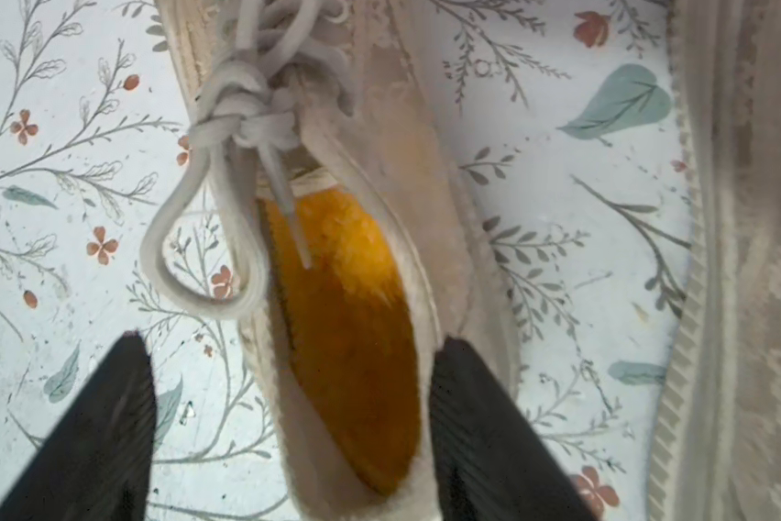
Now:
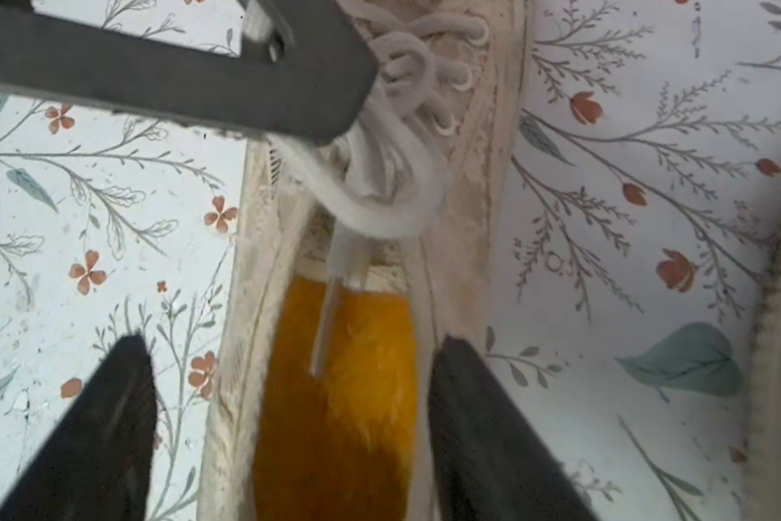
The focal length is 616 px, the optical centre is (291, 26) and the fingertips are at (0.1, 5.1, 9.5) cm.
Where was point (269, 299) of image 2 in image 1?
[239, 226]
